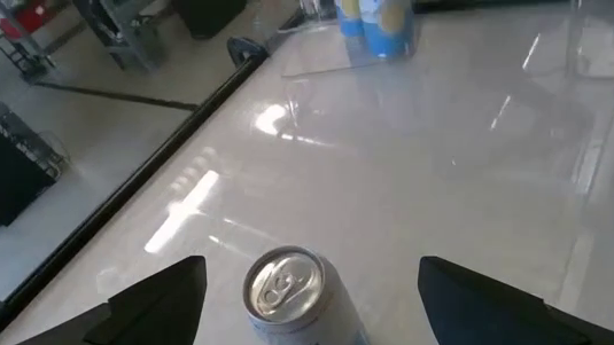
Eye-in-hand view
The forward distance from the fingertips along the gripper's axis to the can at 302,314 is 8.2 centimetres.
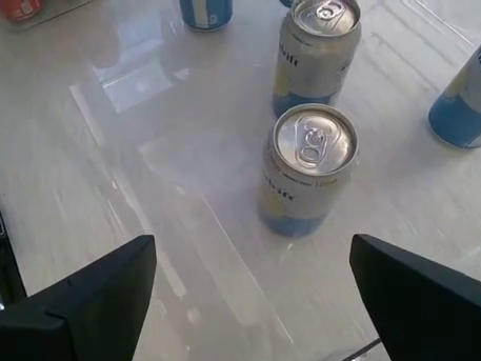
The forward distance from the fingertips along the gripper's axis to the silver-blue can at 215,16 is 35.9 centimetres.
